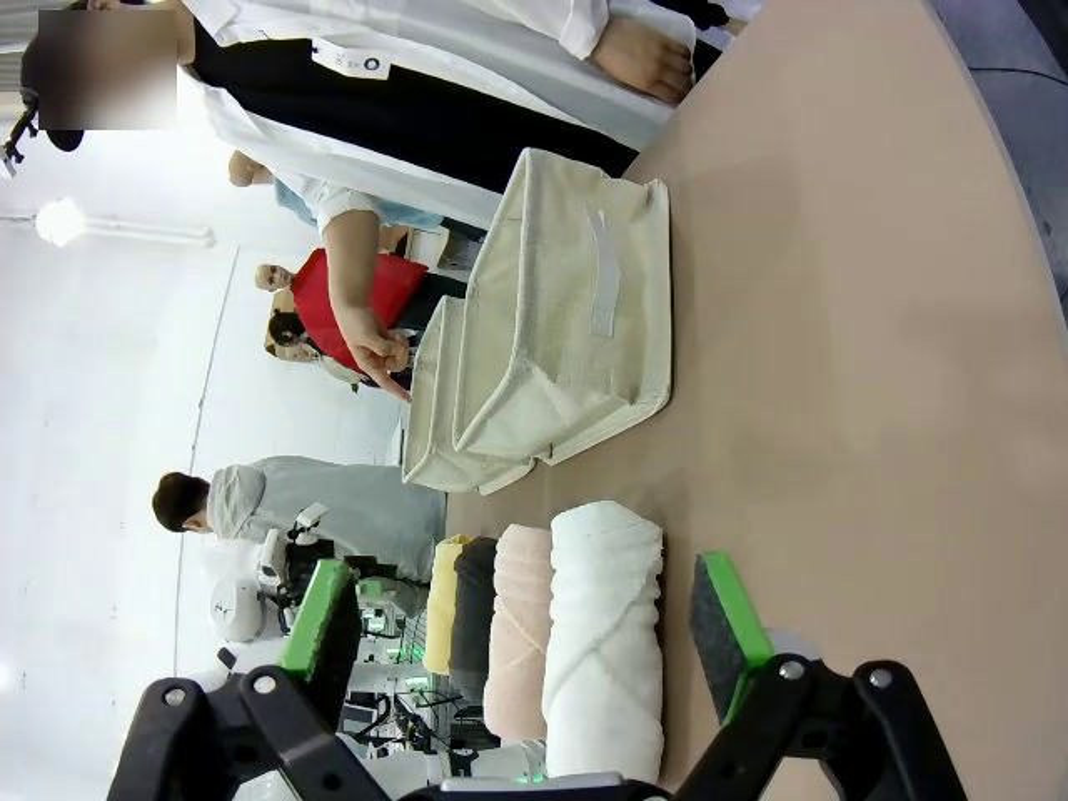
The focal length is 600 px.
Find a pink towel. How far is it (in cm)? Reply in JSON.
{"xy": [521, 624], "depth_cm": 57.0}
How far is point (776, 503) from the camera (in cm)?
33.7
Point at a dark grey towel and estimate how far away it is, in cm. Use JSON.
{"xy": [469, 666], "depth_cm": 71.4}
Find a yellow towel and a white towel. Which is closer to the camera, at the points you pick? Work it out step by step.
Yellow towel: pixel (436, 601), depth ≈ 92.4 cm
White towel: pixel (603, 696), depth ≈ 37.8 cm
Depths: 37.8 < 92.4
Closer to the camera: white towel
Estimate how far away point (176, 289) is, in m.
4.29
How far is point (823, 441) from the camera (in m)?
0.31
